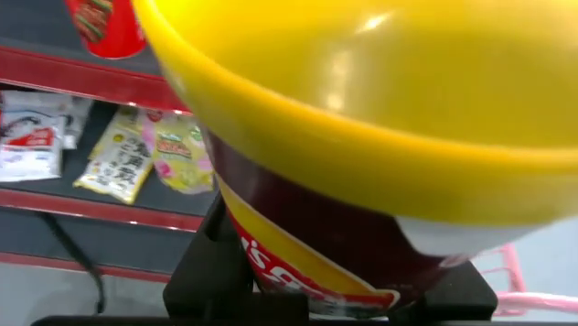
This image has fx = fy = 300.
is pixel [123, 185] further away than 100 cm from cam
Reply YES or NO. NO
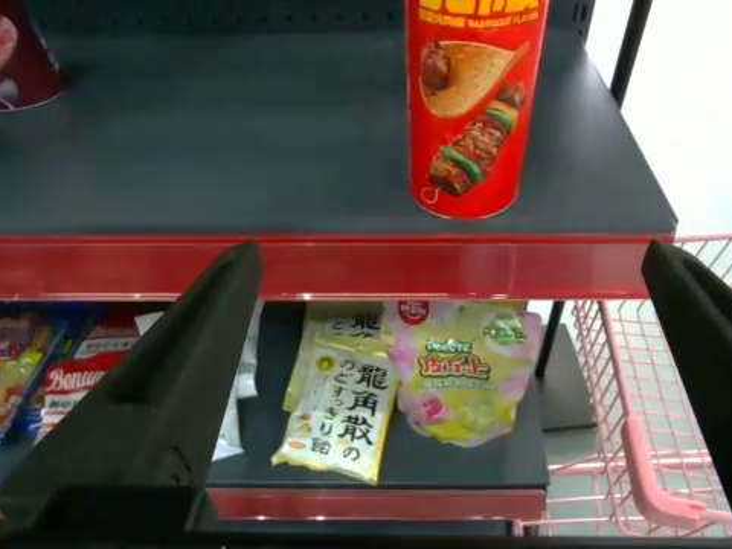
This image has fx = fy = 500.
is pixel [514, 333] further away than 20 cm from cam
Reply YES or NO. YES
